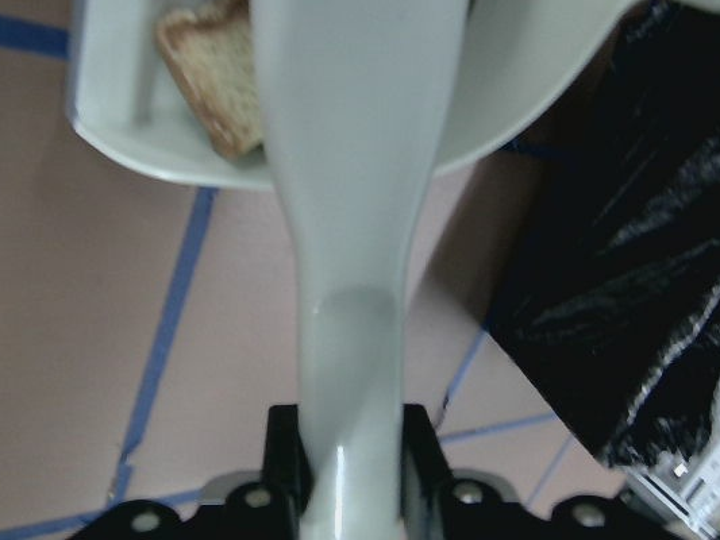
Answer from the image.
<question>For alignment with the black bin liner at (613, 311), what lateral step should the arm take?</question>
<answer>Right: 6.3 in</answer>
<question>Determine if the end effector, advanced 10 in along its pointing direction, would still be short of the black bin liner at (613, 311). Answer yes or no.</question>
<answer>No</answer>
